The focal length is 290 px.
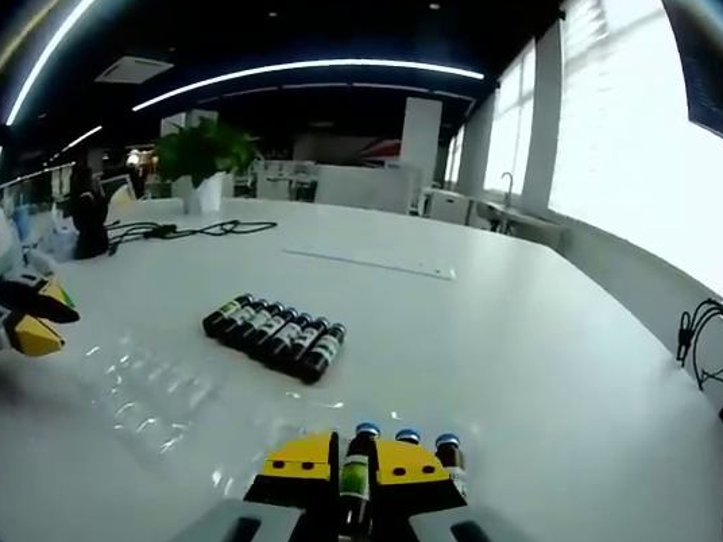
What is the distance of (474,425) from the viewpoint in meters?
0.173

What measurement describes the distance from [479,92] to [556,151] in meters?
3.326

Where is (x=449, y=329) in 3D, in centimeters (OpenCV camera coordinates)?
(9.7, 6.3, 29.8)

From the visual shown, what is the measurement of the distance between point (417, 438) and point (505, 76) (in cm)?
440.2

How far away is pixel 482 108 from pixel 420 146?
1400mm

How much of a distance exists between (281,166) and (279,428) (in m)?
4.979

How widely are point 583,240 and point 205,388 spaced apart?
1.725m

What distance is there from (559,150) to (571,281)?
1.696 m

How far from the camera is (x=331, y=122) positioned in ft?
17.587

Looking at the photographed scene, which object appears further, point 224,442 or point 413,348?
point 413,348

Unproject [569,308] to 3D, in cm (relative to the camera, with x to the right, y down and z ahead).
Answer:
(35.7, 5.4, 39.3)

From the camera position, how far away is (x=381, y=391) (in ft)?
0.666

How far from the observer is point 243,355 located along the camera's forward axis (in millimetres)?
224

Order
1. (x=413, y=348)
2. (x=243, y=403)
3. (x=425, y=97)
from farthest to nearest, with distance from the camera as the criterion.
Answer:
(x=425, y=97)
(x=413, y=348)
(x=243, y=403)

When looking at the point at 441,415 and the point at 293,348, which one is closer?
the point at 441,415

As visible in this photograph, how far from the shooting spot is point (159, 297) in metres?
0.299

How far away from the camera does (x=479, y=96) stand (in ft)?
13.613

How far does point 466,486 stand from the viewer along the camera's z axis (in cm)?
12.5

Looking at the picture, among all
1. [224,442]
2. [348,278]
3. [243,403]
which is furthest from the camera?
[348,278]

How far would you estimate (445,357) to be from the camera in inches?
9.80

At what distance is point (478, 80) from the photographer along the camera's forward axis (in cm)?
359.2

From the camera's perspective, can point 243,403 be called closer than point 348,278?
Yes

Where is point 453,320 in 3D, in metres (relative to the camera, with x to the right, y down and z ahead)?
(0.108, 0.056, 0.319)
